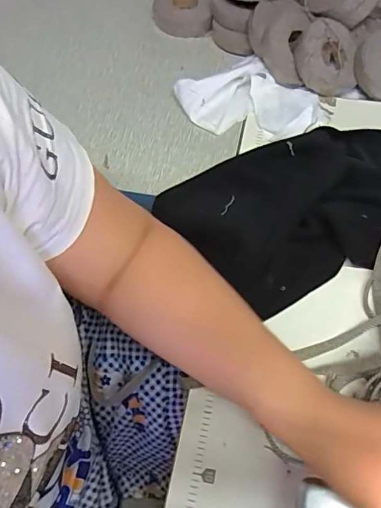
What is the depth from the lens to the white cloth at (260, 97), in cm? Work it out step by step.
Edge pixels: (173, 87), (328, 117)
Actual span parallel to the image plane ≈ 20.0 cm
Span in pixels = √((328 - 173)² + (117 - 87)²) = 158 px
Focal length ≈ 450 px
Distance = focal length × actual span / span in pixels = 450 × 20.0 / 158 = 57.0 cm
